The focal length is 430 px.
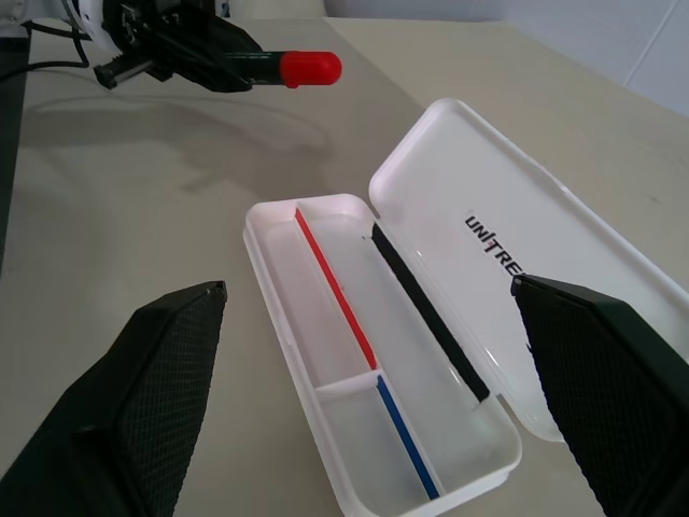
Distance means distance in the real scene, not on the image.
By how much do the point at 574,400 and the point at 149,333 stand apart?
7.6 centimetres

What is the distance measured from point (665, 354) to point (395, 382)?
7.19 inches

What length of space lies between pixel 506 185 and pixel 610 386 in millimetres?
187

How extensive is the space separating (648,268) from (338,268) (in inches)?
6.83

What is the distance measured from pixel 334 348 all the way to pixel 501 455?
10.1 centimetres

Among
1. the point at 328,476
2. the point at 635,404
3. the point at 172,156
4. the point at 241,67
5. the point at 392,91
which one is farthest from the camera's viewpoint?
the point at 392,91

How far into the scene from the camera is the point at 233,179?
34.0 centimetres

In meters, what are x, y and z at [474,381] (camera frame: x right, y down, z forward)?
(0.075, 0.068, 0.233)

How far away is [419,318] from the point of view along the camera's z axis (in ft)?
0.886

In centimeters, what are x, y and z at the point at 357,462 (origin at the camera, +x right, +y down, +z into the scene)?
(0.9, 9.8, 20.2)

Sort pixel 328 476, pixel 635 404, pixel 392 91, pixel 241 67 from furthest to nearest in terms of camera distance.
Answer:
pixel 392 91 > pixel 241 67 > pixel 328 476 > pixel 635 404

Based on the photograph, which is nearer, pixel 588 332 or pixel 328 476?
pixel 588 332

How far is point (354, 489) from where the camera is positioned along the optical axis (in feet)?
0.625

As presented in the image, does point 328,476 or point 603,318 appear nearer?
point 603,318

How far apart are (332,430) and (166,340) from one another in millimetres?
161

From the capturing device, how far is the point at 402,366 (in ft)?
0.803

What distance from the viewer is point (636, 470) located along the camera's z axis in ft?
0.203

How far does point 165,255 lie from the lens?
275 millimetres

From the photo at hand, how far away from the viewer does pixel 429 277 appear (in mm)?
266

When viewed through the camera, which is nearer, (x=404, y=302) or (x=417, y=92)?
(x=404, y=302)

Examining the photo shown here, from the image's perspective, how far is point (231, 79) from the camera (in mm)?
268

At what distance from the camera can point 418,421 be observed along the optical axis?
0.729 ft

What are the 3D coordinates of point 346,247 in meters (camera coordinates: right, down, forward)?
(0.005, -0.008, 0.307)
